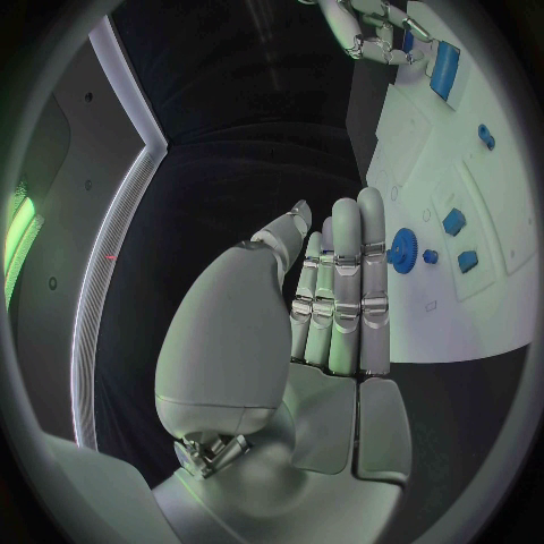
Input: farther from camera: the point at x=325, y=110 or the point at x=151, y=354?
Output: Probably the point at x=325, y=110.
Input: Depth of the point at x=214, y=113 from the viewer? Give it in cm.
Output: About 104.7 centimetres.
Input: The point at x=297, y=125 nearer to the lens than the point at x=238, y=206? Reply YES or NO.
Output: NO
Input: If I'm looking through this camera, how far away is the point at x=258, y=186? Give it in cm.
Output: The point at x=258, y=186 sits about 77.9 centimetres away.
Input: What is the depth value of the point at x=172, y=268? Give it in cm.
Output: About 73.5 centimetres.
